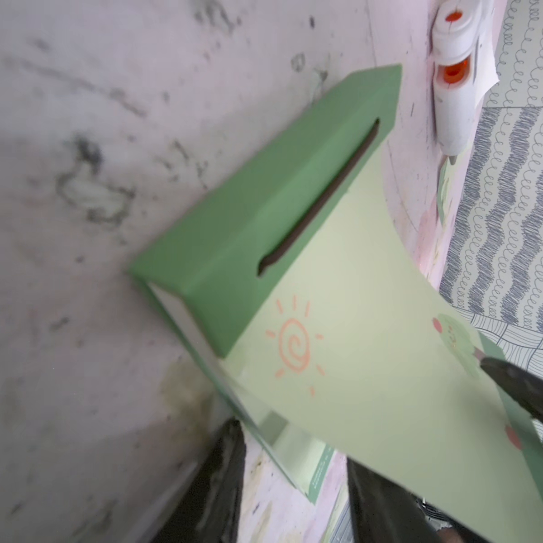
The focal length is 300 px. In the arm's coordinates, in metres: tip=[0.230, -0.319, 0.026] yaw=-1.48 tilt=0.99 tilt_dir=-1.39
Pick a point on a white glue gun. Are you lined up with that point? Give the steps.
White glue gun: at (462, 21)
Spot straight below the gripper: (254, 412)
Error right in the picture ≈ 0.153 m
Error up in the picture ≈ 0.133 m
Picture right, in the arm's axes = (cos(yaw), sin(yaw)) = (cos(-1.48), sin(-1.48)) = (0.091, -0.996)
Picture up, in the arm's axes = (-sin(yaw), cos(yaw)) = (0.996, 0.091)
Move = error right × picture right + error up × picture up = 0.153 × (0.091, -0.996) + 0.133 × (0.996, 0.091) = (0.146, -0.140) m
New position = tip + move = (0.230, -0.319) + (0.146, -0.140) = (0.376, -0.459) m
Length of the move = √(0.146² + (-0.140)²) = 0.202 m
Lined up (within 0.02 m)? 0.202 ≥ 0.02, so no
